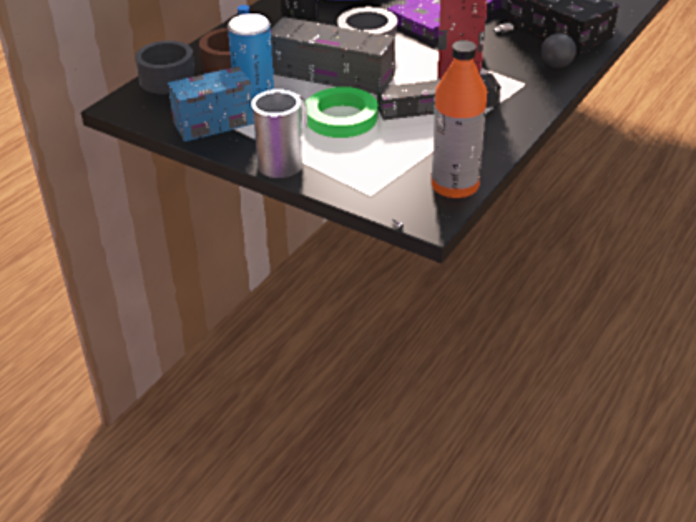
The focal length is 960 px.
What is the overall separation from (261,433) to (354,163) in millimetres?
901

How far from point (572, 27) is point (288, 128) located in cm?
59.2

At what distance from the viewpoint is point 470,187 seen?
1333 mm

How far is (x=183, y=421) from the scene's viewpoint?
84.17 inches

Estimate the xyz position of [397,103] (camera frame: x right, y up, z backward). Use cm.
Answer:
(7.7, 24.3, -147.8)

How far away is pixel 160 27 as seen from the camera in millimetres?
1814

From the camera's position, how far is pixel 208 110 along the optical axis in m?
1.440

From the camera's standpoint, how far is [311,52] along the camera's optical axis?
1.551m

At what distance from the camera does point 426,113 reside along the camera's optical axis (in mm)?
1501

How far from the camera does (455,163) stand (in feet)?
4.268

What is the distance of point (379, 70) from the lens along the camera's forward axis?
1.521m

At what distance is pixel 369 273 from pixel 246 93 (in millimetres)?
1121

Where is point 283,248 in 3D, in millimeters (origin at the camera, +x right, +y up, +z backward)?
(-172, 33, -2529)

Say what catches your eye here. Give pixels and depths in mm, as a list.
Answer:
- box (462, 2): 1468 mm
- can (253, 50): 1487 mm
